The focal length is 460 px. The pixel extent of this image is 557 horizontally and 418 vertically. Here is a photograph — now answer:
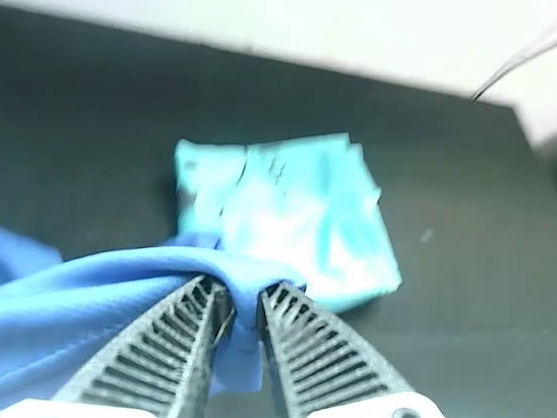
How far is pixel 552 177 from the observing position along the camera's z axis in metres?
0.537

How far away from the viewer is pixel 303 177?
397 millimetres

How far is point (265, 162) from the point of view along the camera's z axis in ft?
1.288

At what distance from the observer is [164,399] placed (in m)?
0.084

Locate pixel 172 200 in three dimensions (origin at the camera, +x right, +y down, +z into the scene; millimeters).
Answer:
(-86, -7, 369)

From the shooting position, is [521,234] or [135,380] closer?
[135,380]

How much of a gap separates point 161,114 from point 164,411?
357 millimetres

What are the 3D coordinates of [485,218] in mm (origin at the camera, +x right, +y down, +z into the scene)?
(211, 9, 470)

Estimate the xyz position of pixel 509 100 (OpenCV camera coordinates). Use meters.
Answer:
(0.298, -0.140, 0.592)

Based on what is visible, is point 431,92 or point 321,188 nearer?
point 321,188

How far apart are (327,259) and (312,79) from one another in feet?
0.728

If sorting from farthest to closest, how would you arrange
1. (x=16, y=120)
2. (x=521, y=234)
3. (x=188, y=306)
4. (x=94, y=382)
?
1. (x=521, y=234)
2. (x=16, y=120)
3. (x=188, y=306)
4. (x=94, y=382)

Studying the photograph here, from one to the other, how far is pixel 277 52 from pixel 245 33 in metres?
0.043

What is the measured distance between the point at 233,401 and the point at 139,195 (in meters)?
0.169

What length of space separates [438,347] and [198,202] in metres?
0.228

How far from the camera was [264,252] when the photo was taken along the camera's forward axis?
344 millimetres

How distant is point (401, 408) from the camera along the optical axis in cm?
7.9

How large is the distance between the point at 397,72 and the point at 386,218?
0.670 ft

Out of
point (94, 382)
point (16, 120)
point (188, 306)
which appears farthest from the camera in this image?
point (16, 120)

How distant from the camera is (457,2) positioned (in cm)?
45.9

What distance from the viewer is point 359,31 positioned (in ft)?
1.580

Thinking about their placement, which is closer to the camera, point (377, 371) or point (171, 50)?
point (377, 371)

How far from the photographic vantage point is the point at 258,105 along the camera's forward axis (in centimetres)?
44.7
